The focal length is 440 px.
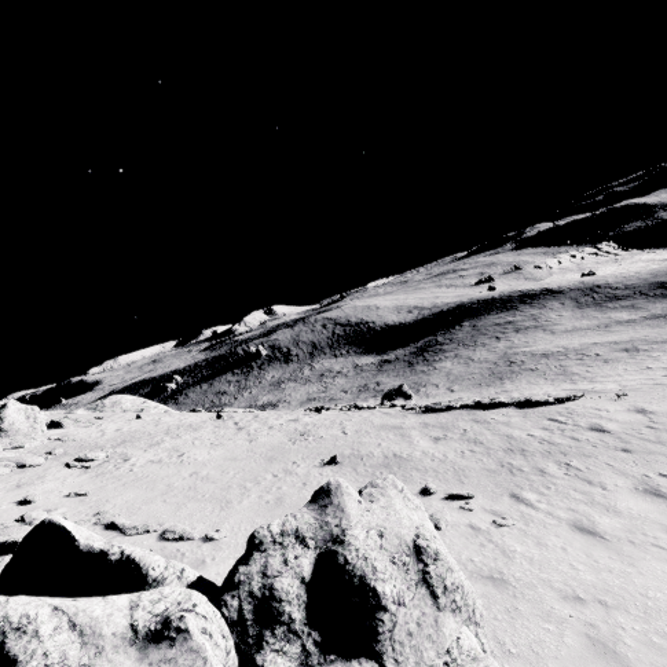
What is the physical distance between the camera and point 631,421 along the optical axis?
17052 mm

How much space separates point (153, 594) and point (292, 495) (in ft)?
30.2

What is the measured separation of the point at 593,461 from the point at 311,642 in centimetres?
1248

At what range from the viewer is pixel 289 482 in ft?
50.7

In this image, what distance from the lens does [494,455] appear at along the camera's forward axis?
52.1ft

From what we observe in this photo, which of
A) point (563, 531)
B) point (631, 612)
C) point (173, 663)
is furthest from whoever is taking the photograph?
point (563, 531)

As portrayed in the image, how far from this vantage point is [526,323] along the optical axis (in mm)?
67327

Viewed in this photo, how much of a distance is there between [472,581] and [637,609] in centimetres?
280

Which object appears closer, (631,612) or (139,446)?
(631,612)

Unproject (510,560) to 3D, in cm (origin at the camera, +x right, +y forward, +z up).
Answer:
(379, 914, -481)

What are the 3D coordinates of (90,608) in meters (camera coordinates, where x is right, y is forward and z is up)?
(-2.39, 4.73, -2.74)

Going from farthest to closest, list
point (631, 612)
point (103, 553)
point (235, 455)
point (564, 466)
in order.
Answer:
point (235, 455), point (564, 466), point (631, 612), point (103, 553)

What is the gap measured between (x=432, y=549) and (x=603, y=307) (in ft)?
234

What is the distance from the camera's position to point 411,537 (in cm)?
655

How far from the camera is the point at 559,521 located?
1071cm

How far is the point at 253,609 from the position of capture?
552 centimetres

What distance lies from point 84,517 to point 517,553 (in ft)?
37.5

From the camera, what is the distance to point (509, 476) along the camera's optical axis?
1392 centimetres

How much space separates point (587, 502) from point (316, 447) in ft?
36.6

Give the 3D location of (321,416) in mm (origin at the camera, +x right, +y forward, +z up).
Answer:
(-653, 28964, -5371)

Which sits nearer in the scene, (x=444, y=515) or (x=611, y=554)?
(x=611, y=554)

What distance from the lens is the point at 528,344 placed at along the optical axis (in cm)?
5472

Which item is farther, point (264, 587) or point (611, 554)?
point (611, 554)
